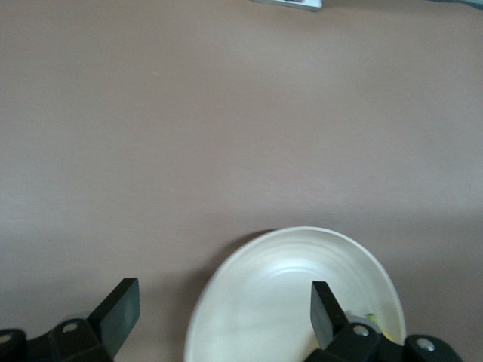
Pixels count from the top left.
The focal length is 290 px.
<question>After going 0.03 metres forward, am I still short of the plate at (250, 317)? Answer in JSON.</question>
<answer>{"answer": true}</answer>
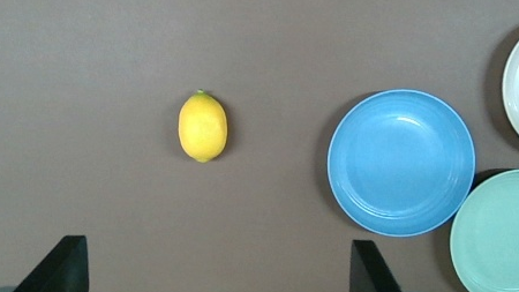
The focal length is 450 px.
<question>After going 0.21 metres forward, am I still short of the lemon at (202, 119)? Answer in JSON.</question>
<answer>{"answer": true}</answer>
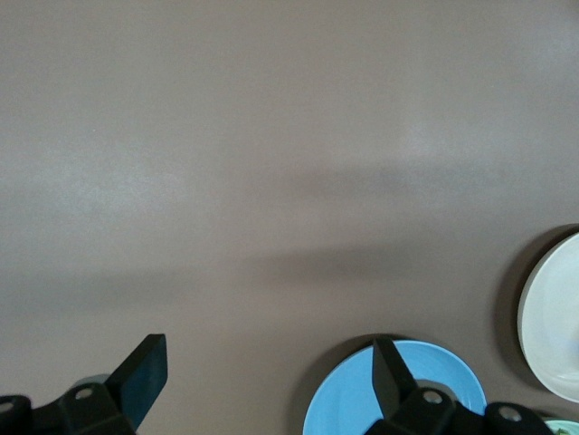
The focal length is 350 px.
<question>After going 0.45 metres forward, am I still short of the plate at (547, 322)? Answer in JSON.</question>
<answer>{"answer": false}</answer>
